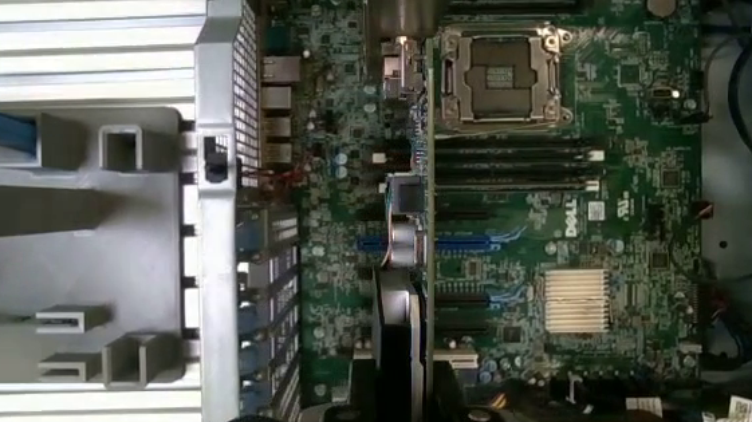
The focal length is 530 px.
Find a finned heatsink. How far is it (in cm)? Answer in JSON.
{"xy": [577, 296], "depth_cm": 37.0}
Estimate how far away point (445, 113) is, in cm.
36.7
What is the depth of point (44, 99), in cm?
39.9
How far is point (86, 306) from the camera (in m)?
0.390
